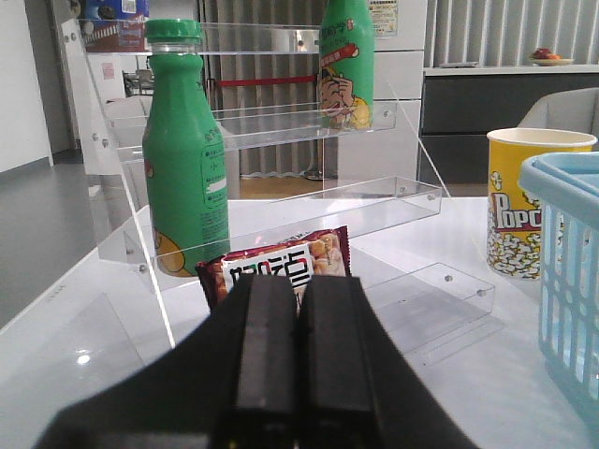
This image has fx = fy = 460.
does the camera sit more than 140 mm from pixel column 231, row 374 -> no
Determine whether pixel column 542, row 112 is positioned farther from the camera than pixel column 219, row 163. -> yes
is pixel column 562, row 320 more distant from the lens than pixel column 70, row 361 -> no
Of pixel column 240, row 344 and pixel column 474, row 341, which one is farther from the camera? Answer in a sentence. -> Comparing pixel column 240, row 344 and pixel column 474, row 341, the more distant object is pixel column 474, row 341.
